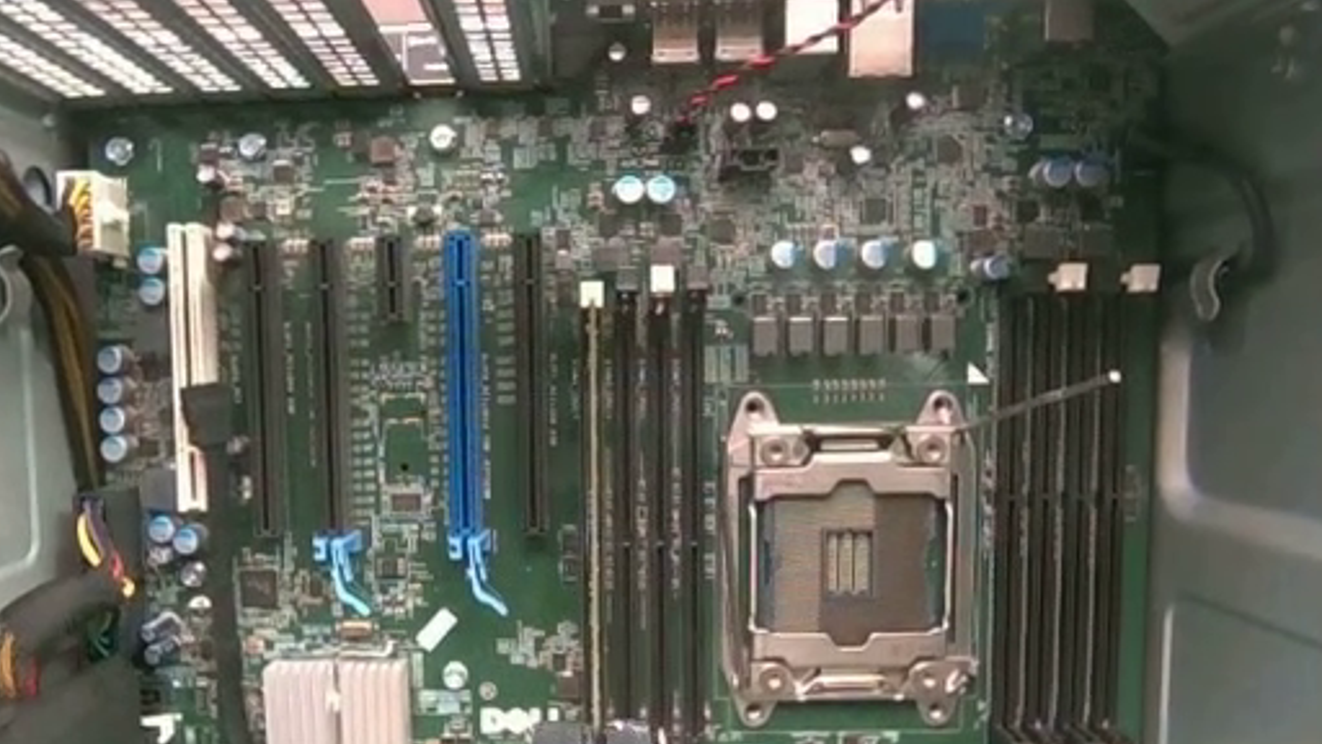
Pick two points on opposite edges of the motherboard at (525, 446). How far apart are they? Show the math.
Actual size ≈ 32.0 cm
Opposite edges: (103, 442), (1147, 453)
Apparent size = √((1147 − 103)² + (453 − 442)²) = 1044 px
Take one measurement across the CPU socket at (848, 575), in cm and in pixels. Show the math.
Actual size ≈ 8.5 cm
Opposite edges: (848, 424), (848, 701)
Apparent size = 701 − 424 = 277 px
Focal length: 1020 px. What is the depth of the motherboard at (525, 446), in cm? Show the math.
Distance from the camera = focal length × actual size / apparent size = 1020 × 32.0 / 1044 = 31.3 cm
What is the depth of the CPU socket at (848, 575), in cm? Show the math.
Distance from the camera = focal length × actual size / apparent size = 1020 × 8.5 / 277 = 31.3 cm
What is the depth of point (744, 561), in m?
0.313
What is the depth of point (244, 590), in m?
0.322
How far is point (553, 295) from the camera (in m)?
0.311
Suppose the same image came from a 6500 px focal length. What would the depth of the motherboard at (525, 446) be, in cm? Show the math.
Distance from the camera = focal length × actual size / apparent size = 6500 × 32.0 / 1044 = 199.2 cm
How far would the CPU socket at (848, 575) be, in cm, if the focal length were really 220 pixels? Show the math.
Distance from the camera = focal length × actual size / apparent size = 220 × 8.5 / 277 = 6.8 cm
